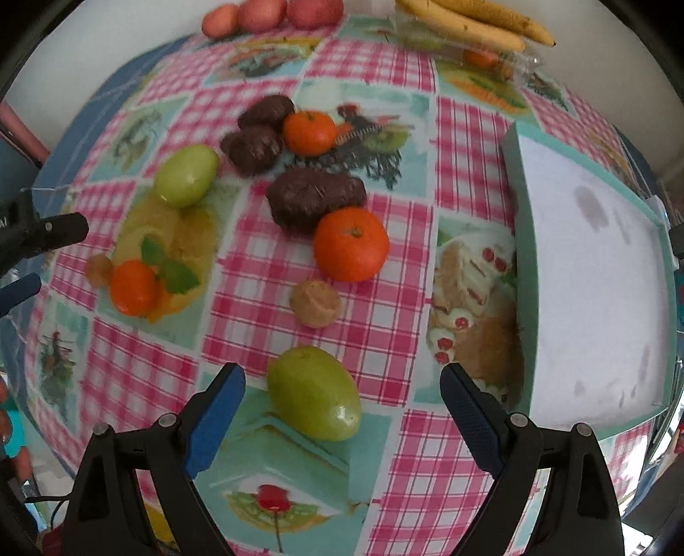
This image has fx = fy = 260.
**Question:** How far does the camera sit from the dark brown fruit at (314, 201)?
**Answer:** 12.8 cm

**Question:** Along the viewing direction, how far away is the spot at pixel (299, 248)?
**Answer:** 15.2 cm

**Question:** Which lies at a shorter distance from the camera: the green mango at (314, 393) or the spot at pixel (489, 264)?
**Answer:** The green mango at (314, 393)

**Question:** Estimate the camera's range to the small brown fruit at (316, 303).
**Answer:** 12.3 cm

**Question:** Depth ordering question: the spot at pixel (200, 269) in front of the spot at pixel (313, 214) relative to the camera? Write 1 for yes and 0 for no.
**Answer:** 0

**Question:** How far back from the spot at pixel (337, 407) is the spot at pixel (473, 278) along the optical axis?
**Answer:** 4.0 cm

